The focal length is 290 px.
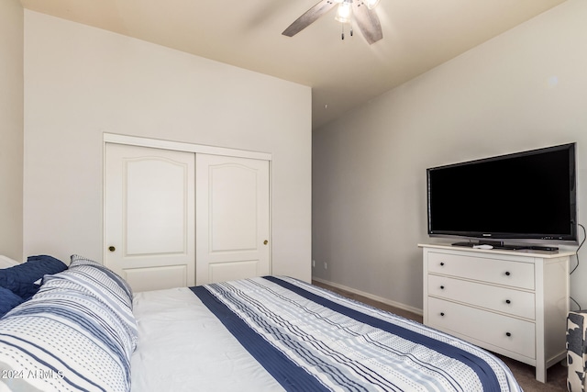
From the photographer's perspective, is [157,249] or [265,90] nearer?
[157,249]

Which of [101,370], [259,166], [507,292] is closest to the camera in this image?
[101,370]

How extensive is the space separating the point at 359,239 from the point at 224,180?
2.23m

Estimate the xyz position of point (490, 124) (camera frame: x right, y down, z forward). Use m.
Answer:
(1.93, -0.70, 2.85)

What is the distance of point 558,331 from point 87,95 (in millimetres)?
4234

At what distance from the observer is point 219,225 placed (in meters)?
3.20

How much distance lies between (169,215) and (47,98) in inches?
54.7

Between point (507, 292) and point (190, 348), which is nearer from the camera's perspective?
point (190, 348)

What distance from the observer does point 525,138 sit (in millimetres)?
2590

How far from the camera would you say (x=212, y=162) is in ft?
10.4

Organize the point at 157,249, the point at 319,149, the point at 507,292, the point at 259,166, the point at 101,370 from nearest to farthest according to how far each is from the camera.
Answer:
the point at 101,370, the point at 507,292, the point at 157,249, the point at 259,166, the point at 319,149

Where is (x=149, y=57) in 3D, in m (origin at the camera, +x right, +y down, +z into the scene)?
(-1.43, -1.37, 2.88)

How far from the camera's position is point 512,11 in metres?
2.43

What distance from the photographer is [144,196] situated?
282cm

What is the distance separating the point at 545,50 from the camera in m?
2.46

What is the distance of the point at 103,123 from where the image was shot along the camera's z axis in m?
2.64

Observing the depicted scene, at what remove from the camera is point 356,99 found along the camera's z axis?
4.20m

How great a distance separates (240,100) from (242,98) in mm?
36

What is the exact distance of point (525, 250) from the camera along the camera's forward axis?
86.6 inches

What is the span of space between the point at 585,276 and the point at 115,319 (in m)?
3.08

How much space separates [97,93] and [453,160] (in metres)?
3.60

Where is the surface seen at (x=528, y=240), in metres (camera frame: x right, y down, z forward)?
(1.99, 0.37, 2.46)

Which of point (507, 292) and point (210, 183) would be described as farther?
point (210, 183)
